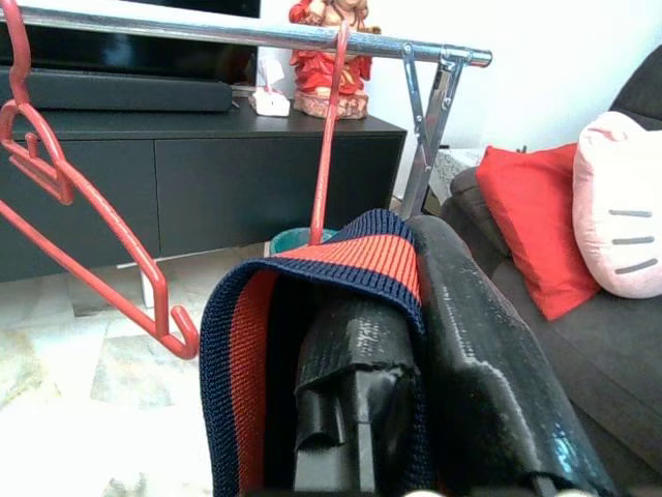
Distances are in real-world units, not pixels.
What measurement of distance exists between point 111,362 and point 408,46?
3.282 feet

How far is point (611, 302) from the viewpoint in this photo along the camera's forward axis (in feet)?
2.718

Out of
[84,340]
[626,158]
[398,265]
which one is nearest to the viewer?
[398,265]

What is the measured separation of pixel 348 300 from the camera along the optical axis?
6.0cm

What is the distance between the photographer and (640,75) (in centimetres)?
124.8

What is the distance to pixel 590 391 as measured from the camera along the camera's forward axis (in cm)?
82.8

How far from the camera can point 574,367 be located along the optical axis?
844 millimetres

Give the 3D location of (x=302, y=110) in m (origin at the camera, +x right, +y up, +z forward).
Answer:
(-0.100, 0.411, 1.324)

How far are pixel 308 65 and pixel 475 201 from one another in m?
0.669

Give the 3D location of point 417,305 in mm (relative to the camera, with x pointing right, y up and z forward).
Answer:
(12, -9, 62)

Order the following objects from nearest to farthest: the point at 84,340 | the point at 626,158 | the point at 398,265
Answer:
the point at 398,265
the point at 626,158
the point at 84,340

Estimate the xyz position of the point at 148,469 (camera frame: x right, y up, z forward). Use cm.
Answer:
(-36.9, -45.3, 83.0)

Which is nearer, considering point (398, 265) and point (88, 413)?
point (398, 265)

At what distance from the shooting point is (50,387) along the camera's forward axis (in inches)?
37.31

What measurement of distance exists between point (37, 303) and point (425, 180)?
1134 mm

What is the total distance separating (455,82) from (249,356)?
1.736ft

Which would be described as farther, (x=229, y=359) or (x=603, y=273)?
(x=603, y=273)

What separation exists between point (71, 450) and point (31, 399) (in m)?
0.175

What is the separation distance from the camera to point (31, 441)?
842 mm

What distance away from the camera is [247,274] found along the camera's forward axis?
71mm

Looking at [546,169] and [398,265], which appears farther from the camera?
[546,169]

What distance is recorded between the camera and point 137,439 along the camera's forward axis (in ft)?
2.880
